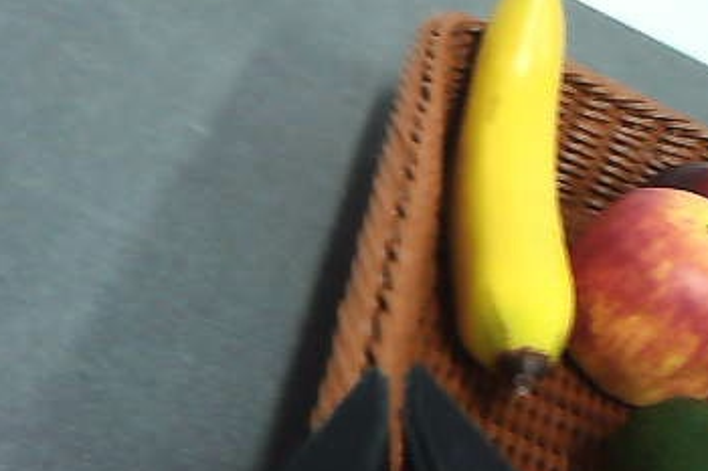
Input: After a 180-degree roll of the camera about its lens axis, is the banana pictured to the left or right of the red-yellow apple?
Output: right
Input: In a Ken Burns effect going from the banana to the red-yellow apple, does the view drift left or right?
Output: right
Input: A scanner reads this picture one horizontal line at a time, beginning with the top line. Which of the banana or the red-yellow apple does it reach first?
Output: the banana
Input: Viewed upside down, would the red-yellow apple look higher in the photo than the banana?
Output: yes
